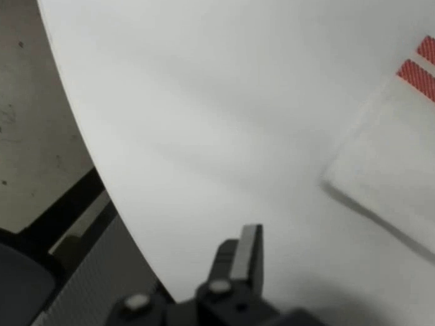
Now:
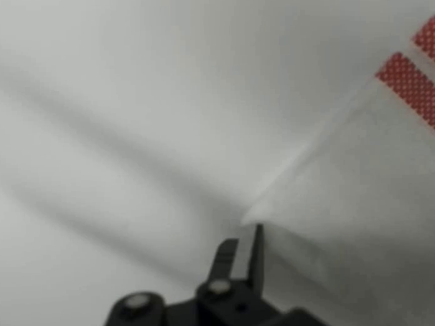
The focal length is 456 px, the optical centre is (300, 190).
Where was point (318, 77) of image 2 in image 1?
[362, 78]
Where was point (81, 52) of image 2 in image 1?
[224, 77]
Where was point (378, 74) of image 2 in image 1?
[397, 73]
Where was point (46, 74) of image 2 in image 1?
[205, 91]
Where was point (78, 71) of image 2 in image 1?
[222, 88]
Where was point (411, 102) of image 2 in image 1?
[419, 88]
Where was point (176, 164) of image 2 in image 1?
[279, 139]
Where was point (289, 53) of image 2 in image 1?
[344, 65]
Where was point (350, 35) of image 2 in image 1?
[379, 51]
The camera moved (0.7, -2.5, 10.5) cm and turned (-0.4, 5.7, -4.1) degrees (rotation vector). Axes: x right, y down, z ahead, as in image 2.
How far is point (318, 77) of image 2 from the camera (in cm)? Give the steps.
Same point in image 1: (362, 78)
Lens distortion: small
Corrected for the turn = (362, 78) rotated by (0.4, -5.7, 4.1) degrees = (324, 79)
Parallax in x = 324 − 318 = 6 px, too small to triangulate
Depth by eye ≈ 15.1 cm
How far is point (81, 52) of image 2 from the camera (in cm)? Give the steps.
Same point in image 1: (224, 77)
Lens distortion: small
Corrected for the turn = (224, 77) rotated by (0.4, -5.7, 4.1) degrees = (185, 64)
Parallax in x = 185 − 81 = 104 px
Pixels from centre = 185 − 300 = -115 px
Depth = (focal length × move right − pixels from centre × move ahead) ÷ parallax = (456 × 0.7 − (-115) × 10.5) ÷ 104 = (319.2 − (-1207.5)) ÷ 104 = 1526.7 ÷ 104 = 14.7 cm
